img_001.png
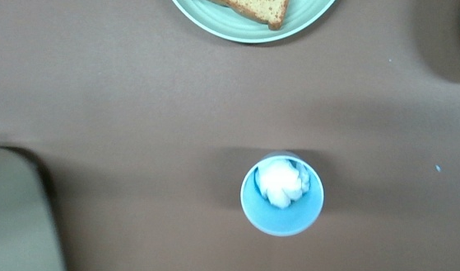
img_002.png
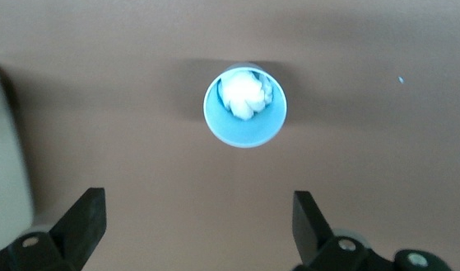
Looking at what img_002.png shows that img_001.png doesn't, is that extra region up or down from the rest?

down

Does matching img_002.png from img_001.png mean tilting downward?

yes

